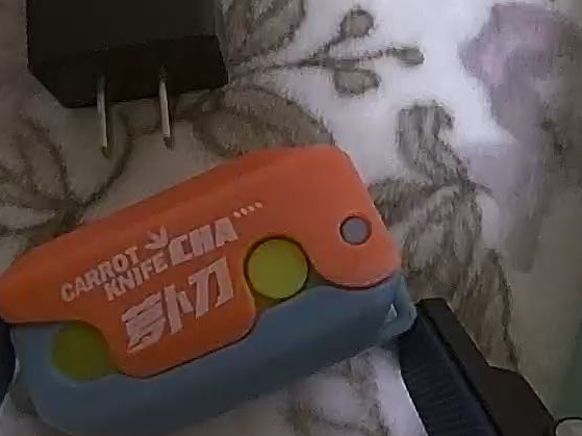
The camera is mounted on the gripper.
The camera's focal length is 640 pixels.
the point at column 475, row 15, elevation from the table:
0mm
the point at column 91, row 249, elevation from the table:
24mm
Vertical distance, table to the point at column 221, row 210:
24mm
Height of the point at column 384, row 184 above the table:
0mm
